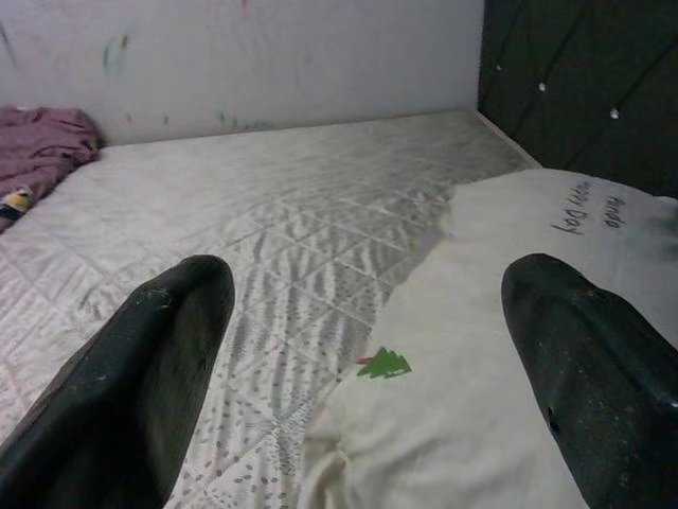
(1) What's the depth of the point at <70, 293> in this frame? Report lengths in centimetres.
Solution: 73.9 cm
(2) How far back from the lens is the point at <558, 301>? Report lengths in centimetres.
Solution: 7.8 cm
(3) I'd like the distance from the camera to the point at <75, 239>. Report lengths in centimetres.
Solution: 89.9 cm
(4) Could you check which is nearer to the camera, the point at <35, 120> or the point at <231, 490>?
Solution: the point at <231, 490>
